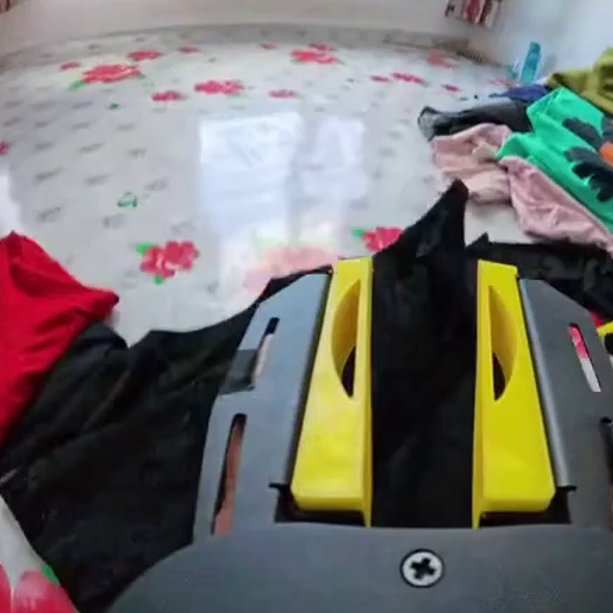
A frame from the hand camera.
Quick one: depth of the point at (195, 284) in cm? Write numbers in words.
fifty-three centimetres
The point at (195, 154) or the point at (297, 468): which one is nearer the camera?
the point at (297, 468)
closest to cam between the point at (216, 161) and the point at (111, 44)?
the point at (216, 161)
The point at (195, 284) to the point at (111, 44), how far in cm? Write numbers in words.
one hundred forty-two centimetres
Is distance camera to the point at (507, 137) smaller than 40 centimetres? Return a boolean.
false
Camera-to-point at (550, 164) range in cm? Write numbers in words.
sixty-eight centimetres
